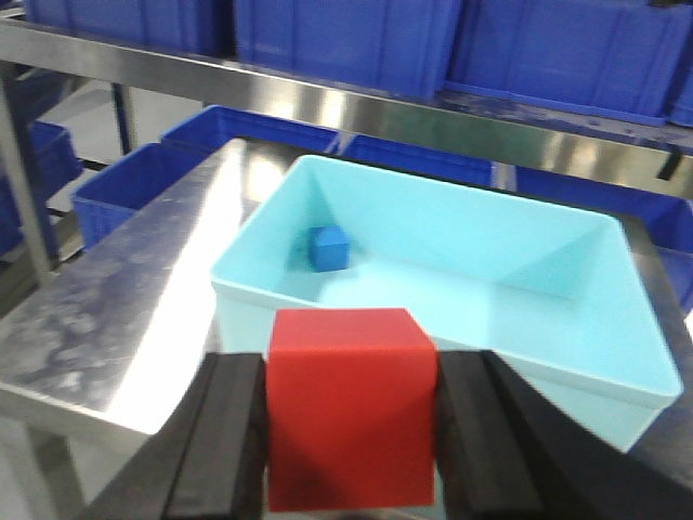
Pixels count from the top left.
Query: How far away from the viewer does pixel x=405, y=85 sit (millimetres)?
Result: 792
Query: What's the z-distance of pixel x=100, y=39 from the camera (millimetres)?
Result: 822
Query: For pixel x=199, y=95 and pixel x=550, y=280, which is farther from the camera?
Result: pixel x=199, y=95
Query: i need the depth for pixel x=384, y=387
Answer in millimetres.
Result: 106
